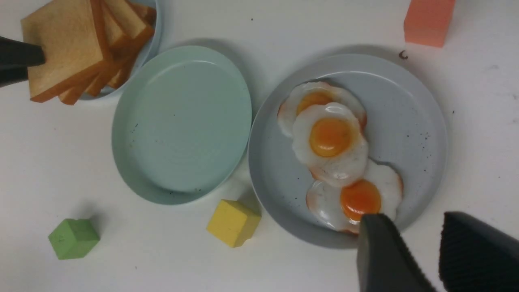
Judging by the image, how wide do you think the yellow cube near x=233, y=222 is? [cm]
4.7 centimetres

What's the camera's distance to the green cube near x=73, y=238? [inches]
16.8 inches

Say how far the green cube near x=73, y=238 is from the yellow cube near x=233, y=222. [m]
0.206 metres

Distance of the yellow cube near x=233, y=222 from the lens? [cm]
35.6 centimetres

